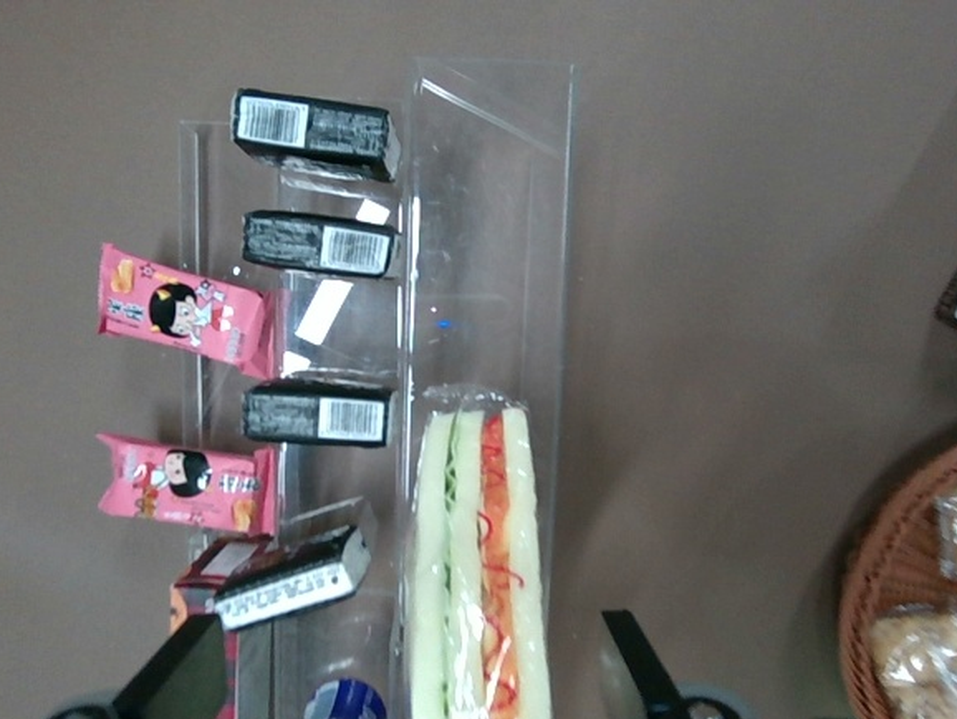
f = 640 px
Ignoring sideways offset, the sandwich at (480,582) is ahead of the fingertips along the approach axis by 4 inches.
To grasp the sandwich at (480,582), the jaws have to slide right.
